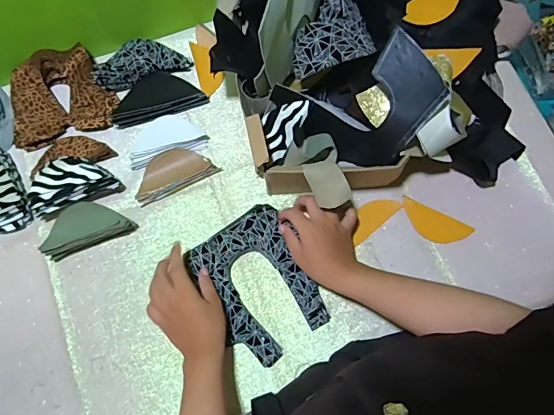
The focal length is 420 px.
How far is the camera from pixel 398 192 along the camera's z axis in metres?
0.626

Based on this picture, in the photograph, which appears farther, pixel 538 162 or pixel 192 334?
pixel 538 162

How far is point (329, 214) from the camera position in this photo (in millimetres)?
561

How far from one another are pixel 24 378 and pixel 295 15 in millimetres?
597

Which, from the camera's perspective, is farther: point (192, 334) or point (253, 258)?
point (253, 258)

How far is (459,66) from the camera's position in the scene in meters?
0.595

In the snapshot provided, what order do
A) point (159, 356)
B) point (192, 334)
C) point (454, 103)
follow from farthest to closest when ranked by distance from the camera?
point (454, 103), point (159, 356), point (192, 334)

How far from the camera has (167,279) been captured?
533 mm

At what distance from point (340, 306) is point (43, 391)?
0.411 meters

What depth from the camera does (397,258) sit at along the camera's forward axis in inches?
23.59

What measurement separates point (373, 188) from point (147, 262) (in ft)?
1.135

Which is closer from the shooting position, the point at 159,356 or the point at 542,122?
the point at 159,356

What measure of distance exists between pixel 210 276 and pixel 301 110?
25.5 centimetres

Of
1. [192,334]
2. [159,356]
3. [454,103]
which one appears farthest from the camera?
[454,103]

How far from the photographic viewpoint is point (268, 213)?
60.1cm

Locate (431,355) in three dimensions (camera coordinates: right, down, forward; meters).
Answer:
(0.110, 0.105, 0.300)

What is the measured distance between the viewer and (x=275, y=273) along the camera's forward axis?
59.9cm

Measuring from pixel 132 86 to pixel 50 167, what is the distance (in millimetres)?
187

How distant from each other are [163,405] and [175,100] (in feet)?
1.423

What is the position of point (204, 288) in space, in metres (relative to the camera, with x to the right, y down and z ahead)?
(-0.096, 0.106, 0.557)

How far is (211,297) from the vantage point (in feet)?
1.779

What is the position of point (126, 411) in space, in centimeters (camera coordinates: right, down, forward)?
(-19.5, 26.4, 54.9)

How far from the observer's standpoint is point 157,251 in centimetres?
61.1
